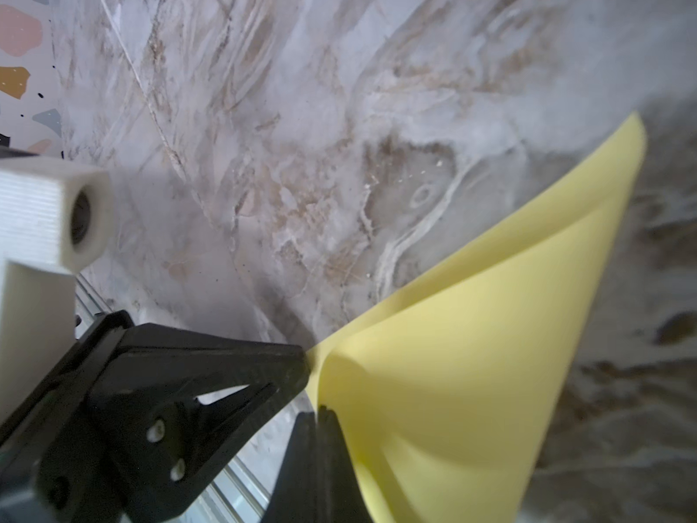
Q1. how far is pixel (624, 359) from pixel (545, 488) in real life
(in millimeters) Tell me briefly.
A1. The real-world distance between pixel (545, 488) and pixel (624, 359) is approximately 42 millimeters.

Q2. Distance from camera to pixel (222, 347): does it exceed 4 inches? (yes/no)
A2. yes

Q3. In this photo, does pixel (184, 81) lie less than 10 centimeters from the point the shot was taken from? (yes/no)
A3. no

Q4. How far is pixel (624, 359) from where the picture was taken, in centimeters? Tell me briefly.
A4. The range from the camera to pixel (624, 359) is 7.9 centimeters.

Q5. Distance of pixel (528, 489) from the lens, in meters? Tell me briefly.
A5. From the lens, pixel (528, 489) is about 0.095 meters away.

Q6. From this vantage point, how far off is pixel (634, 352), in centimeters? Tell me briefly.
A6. Pixel (634, 352) appears at a camera distance of 7.8 centimeters.

